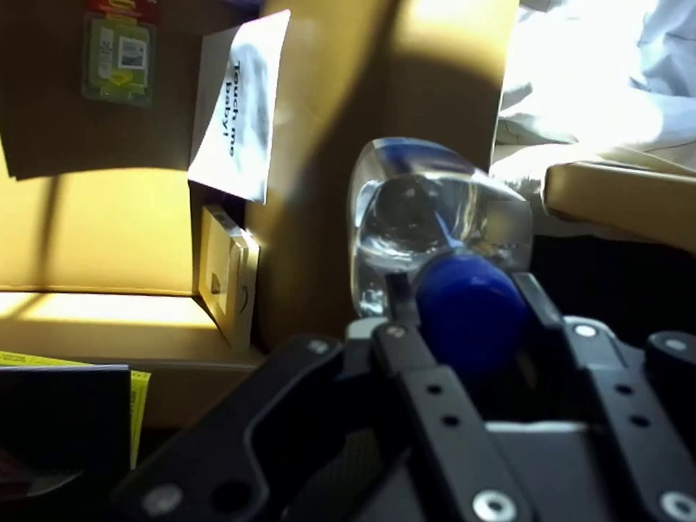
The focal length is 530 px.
Operator: Is distance camera to the cap at 473,312 smaller than 62 mm?
[A] Yes [B] No
Robot: B
Operator: Which is nearer to the camera, would you say: the point at 257,82 or the point at 40,261?
[A] the point at 40,261 [B] the point at 257,82
Robot: B
Operator: The point at 92,68 — depth?
[A] 1552 mm [B] 812 mm
Robot: B
Operator: What is the distance between the camera and the point at 102,122?
[A] 1731 mm [B] 200 mm [C] 411 mm [D] 844 mm
Robot: D
Operator: distance camera the point at 289,93
[A] 187 mm [B] 100 mm [C] 351 mm [D] 657 mm
Robot: D
Operator: Find the distance between the point at 213,322 and the camera.
[A] 1385 mm [B] 2154 mm [C] 891 mm
Robot: C
Operator: What distance is the point at 5,346 from the camera at?
[A] 1595 mm [B] 741 mm [C] 505 mm [D] 1087 mm
Robot: B
